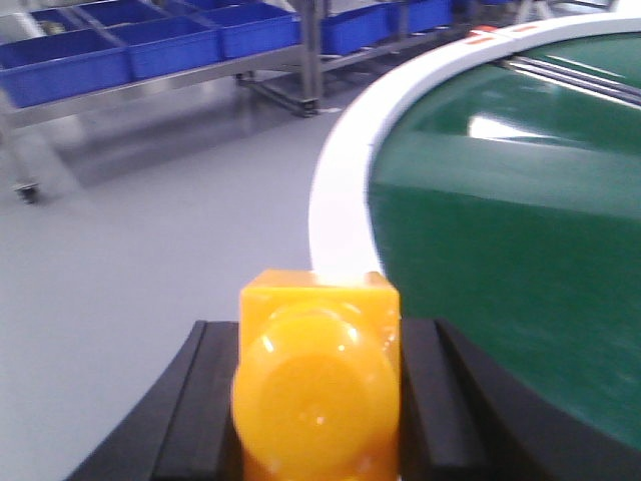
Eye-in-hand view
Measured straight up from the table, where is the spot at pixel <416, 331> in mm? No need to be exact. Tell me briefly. The spot at pixel <416, 331> is 265 mm above the table.
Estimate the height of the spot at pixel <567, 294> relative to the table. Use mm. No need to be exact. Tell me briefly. The spot at pixel <567, 294> is 0 mm above the table.
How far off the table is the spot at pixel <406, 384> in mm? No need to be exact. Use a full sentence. Measured up from the table, the spot at pixel <406, 384> is at 268 mm.
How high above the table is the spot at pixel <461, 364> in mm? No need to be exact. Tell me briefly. The spot at pixel <461, 364> is 270 mm above the table.
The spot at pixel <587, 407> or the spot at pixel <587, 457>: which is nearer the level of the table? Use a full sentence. Of the spot at pixel <587, 407> and the spot at pixel <587, 457>, the spot at pixel <587, 407> is lower.
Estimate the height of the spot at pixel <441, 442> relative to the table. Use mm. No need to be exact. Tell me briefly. The spot at pixel <441, 442> is 272 mm above the table.
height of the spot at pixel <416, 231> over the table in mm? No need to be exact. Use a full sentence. Relative to the table, the height of the spot at pixel <416, 231> is 0 mm.
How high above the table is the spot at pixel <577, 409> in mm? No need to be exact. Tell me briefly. The spot at pixel <577, 409> is 26 mm above the table.
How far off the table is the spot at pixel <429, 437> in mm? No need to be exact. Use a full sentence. Relative to the table, the height of the spot at pixel <429, 437> is 272 mm.
